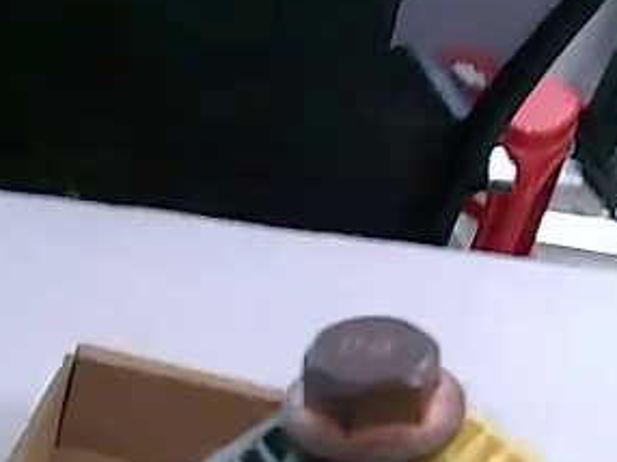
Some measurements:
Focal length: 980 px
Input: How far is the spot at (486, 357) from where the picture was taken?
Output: approx. 45.6cm
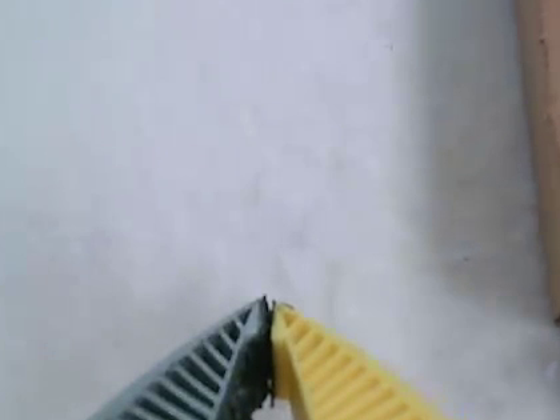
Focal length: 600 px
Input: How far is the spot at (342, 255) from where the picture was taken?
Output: approx. 16.1cm
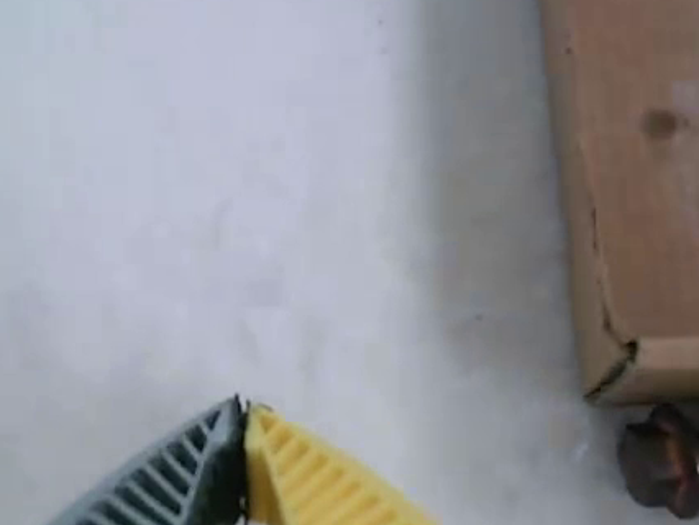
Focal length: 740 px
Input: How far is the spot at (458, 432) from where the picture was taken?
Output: approx. 15.2cm
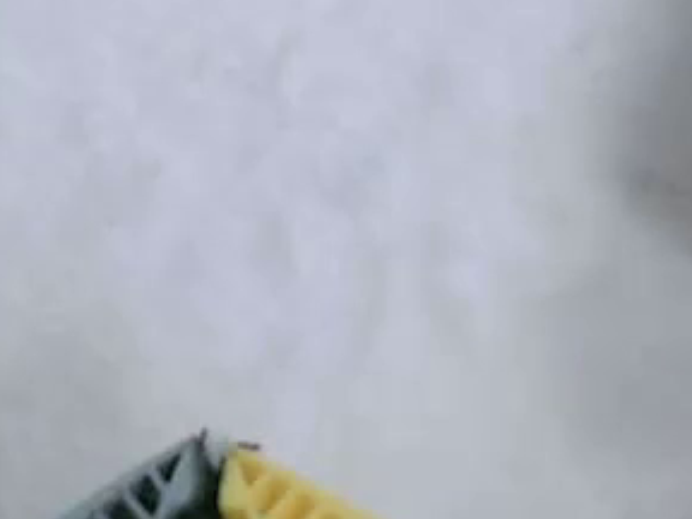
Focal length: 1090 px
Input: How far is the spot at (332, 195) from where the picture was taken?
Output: approx. 15.7cm
